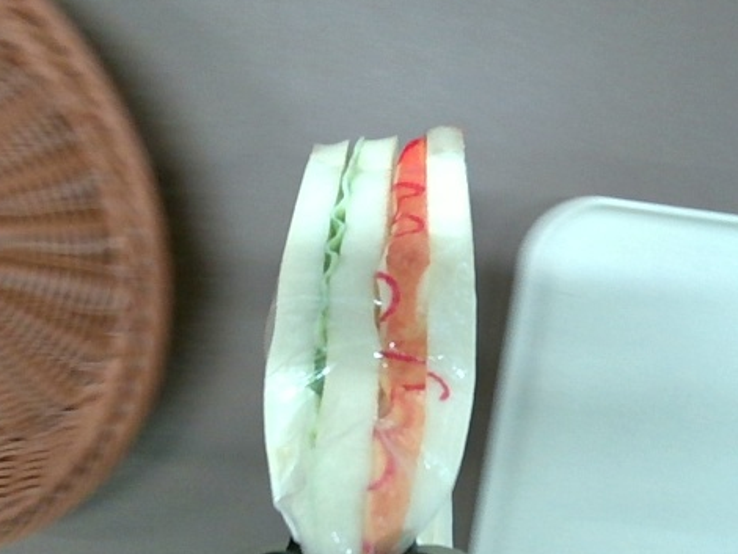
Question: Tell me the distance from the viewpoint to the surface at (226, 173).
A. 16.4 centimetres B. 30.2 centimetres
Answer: B

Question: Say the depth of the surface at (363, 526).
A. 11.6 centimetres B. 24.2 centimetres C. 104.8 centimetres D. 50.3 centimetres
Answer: A

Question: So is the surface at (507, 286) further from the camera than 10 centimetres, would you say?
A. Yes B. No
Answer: A

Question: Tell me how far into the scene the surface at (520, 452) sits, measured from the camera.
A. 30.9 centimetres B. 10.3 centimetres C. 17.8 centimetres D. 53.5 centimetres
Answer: A

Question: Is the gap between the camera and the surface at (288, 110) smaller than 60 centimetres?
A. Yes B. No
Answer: A

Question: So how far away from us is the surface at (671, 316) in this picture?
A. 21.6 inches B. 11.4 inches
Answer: B

